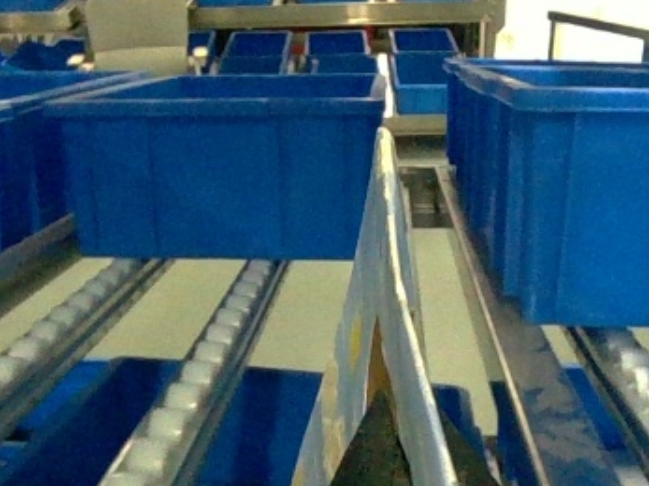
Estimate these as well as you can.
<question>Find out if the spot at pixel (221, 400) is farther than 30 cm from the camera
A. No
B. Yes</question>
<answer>B</answer>
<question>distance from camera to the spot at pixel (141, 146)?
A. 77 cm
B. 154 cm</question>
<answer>A</answer>
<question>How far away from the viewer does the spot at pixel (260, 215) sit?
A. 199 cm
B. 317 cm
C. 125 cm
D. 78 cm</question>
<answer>D</answer>
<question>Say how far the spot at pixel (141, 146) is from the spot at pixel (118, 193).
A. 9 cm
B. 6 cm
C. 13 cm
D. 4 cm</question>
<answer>B</answer>
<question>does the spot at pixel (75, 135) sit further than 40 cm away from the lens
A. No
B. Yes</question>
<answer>B</answer>
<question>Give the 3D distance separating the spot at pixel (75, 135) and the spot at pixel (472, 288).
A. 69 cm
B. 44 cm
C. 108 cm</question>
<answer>B</answer>
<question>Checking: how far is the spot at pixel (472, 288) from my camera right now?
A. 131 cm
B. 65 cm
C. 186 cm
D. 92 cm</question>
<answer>B</answer>
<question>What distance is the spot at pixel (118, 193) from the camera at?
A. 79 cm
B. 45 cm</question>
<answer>A</answer>
